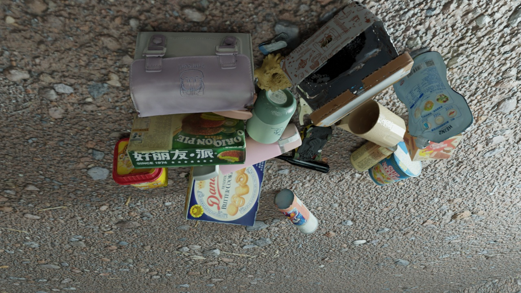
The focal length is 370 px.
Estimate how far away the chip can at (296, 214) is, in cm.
118.9
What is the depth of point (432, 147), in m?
0.86
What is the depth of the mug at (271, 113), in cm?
78.9
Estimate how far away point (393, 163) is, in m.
0.94
